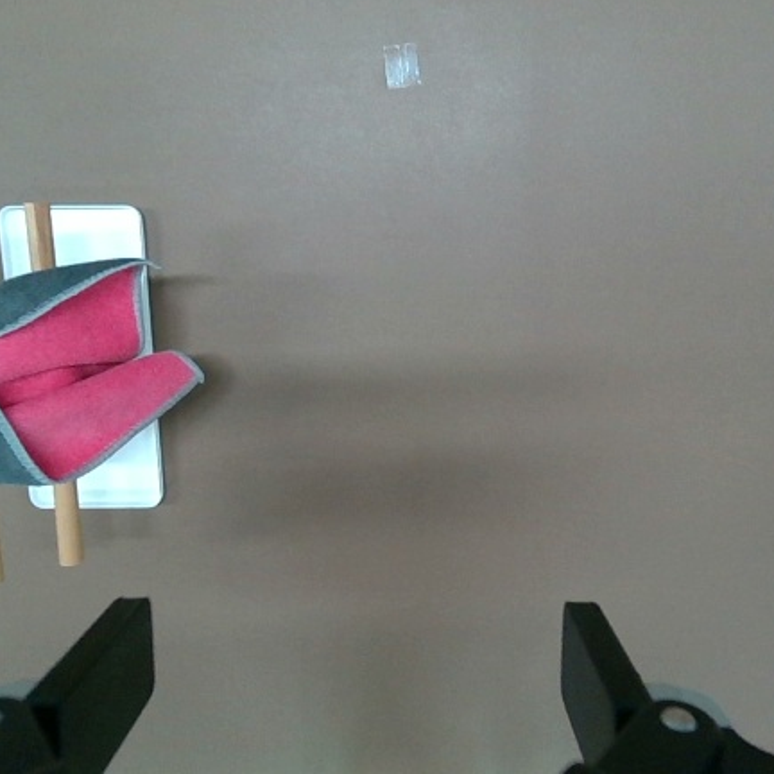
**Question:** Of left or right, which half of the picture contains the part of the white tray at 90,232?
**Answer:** left

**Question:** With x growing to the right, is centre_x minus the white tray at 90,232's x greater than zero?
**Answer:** yes

